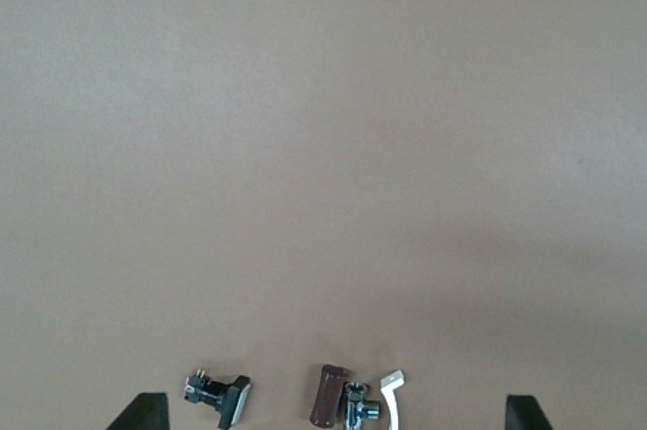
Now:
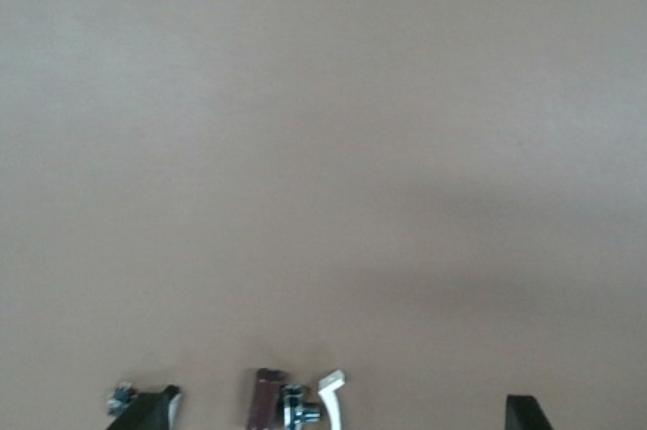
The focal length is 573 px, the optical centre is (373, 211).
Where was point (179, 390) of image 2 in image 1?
[248, 381]
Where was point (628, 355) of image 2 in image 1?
out of view
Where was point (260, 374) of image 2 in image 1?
[325, 370]
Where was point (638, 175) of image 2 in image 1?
out of view
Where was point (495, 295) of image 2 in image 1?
[552, 306]
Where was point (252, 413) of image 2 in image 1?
[317, 406]
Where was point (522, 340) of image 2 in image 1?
[576, 352]
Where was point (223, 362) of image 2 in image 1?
[291, 357]
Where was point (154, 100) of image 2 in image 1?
[242, 110]
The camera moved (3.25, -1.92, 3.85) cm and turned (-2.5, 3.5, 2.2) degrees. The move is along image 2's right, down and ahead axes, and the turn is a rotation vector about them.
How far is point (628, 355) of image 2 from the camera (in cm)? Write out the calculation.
In image 1: out of view, so can't triangulate
Depth by eye: about 65.2 cm
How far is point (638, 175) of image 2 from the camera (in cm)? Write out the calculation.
In image 1: out of view, so can't triangulate
Depth by eye: about 62.3 cm
